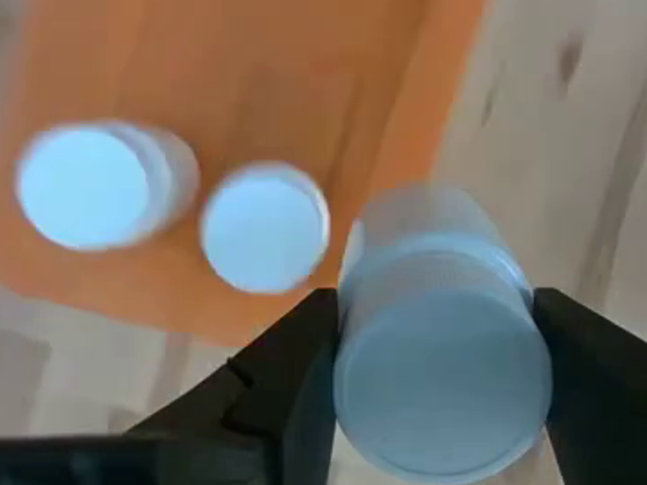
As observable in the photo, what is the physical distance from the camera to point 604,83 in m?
0.244

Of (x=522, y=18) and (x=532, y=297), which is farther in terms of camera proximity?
(x=522, y=18)

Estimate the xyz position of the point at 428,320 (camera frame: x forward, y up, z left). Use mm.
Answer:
(92, -12, -17)

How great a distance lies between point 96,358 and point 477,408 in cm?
20.4

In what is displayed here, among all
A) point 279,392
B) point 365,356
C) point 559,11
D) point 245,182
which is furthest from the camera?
point 559,11

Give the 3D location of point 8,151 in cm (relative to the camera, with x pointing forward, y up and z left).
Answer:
(24.6, 3.7, 12.5)

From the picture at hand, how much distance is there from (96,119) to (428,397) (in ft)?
0.651

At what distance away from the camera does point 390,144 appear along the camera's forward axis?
247 mm

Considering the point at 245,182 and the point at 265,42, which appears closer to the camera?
the point at 245,182

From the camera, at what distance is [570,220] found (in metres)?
0.253

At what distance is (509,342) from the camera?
90mm

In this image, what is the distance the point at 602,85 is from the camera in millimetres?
244

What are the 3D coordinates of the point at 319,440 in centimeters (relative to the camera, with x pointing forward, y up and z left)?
(8.6, -2.9, 0.0)

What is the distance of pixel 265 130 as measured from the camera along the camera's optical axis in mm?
246

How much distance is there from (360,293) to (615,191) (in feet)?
0.643

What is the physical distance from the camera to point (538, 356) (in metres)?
0.089

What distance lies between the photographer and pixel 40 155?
0.572 ft

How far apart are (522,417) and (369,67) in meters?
0.181

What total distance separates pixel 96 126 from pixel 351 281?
0.348 feet

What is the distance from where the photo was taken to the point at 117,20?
0.784 ft

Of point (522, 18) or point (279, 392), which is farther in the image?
point (522, 18)

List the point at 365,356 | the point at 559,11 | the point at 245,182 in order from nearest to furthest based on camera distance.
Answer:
1. the point at 365,356
2. the point at 245,182
3. the point at 559,11

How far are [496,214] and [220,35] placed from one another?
140 millimetres
